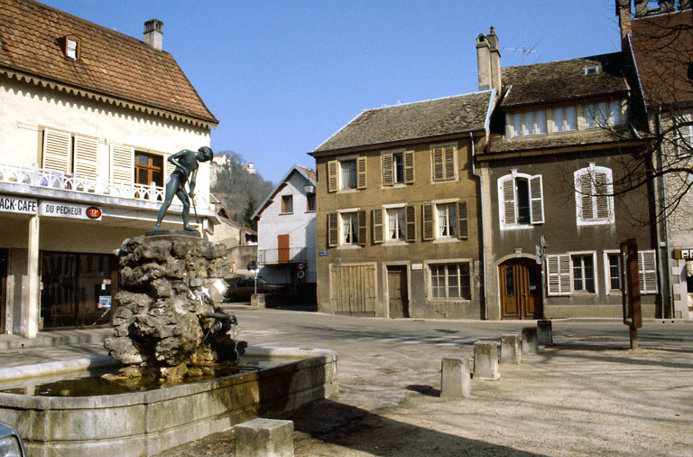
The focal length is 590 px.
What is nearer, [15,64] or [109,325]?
[15,64]

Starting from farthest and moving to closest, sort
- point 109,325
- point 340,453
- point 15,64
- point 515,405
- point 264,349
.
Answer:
point 109,325 → point 15,64 → point 264,349 → point 515,405 → point 340,453

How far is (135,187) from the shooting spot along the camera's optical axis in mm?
19953

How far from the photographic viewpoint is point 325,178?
30.6 m

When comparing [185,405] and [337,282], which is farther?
[337,282]

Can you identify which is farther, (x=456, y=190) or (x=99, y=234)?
(x=456, y=190)

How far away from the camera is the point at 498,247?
2605 centimetres

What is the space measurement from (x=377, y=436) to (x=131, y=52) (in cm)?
1960

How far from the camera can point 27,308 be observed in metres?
16.4

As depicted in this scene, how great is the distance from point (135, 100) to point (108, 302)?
22.7 feet

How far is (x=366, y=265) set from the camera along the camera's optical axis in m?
28.8

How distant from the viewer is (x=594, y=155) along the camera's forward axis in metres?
24.8

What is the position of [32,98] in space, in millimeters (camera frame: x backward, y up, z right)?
(-17688, 3871, -9400)

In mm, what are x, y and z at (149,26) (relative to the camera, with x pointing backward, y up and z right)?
(-24375, 8308, -8122)

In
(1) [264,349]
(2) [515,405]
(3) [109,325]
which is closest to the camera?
(2) [515,405]

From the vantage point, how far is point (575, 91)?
85.6 feet

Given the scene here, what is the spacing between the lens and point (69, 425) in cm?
564

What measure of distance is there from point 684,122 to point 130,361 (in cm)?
1054

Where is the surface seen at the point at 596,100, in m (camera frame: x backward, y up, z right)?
(-25.22, 5.44, 10.67)

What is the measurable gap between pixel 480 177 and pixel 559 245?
177 inches

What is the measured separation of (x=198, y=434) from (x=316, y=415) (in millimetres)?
1774

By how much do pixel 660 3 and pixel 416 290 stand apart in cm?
1691

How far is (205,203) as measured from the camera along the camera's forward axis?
2139 centimetres
